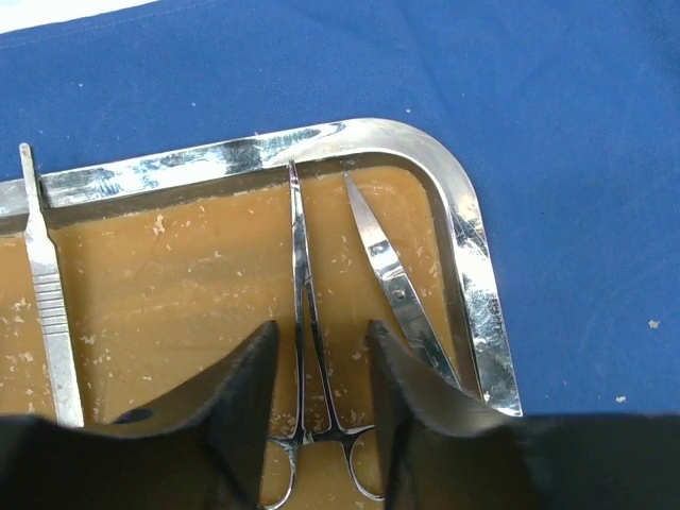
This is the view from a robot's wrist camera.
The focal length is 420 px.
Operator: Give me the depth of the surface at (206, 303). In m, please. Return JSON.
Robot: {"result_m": 0.153}
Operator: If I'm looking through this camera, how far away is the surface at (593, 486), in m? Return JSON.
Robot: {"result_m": 0.030}
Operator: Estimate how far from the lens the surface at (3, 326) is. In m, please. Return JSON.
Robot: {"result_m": 0.152}
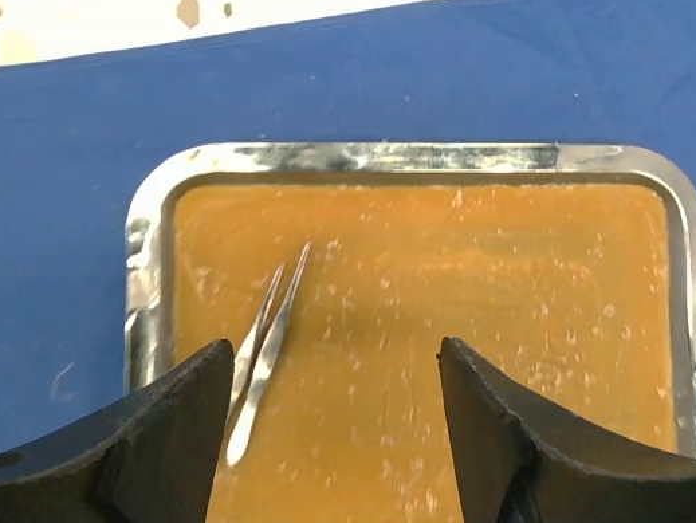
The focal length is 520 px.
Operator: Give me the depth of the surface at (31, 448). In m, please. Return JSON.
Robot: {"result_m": 0.079}
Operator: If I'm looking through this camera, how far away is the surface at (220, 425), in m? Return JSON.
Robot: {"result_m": 0.134}
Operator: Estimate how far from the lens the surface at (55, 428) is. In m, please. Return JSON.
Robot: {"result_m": 0.226}
